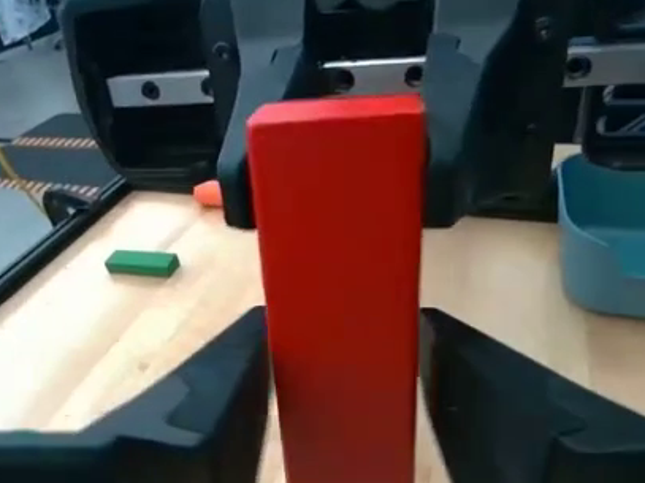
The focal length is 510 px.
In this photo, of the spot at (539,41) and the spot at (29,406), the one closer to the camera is the spot at (539,41).
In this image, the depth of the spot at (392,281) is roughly 8 centimetres.
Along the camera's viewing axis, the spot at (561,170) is 47 centimetres out.
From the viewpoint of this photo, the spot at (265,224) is 8 centimetres away.
